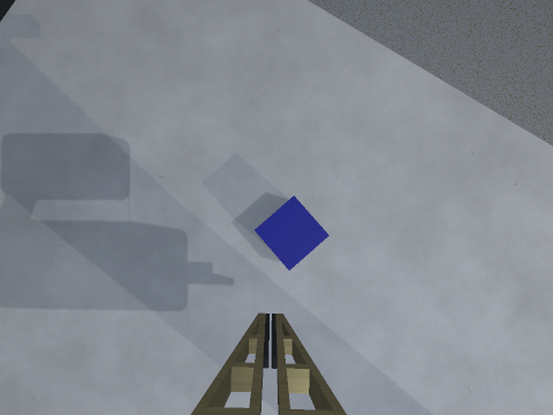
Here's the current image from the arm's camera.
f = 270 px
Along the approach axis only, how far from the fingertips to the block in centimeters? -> 2.7 cm
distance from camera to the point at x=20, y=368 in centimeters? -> 19.9 cm
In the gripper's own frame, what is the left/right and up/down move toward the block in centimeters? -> right by 1.3 cm, up by 4.1 cm
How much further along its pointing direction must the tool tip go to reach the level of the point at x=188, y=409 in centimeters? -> 5.4 cm
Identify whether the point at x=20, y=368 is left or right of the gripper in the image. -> left
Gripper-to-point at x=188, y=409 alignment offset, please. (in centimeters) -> left by 5.9 cm, down by 8.7 cm
